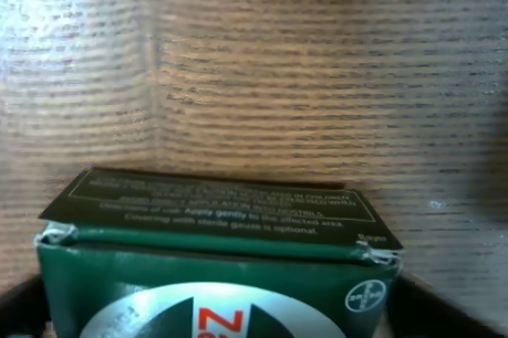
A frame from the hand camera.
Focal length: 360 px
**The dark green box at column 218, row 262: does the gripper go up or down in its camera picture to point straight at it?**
Up

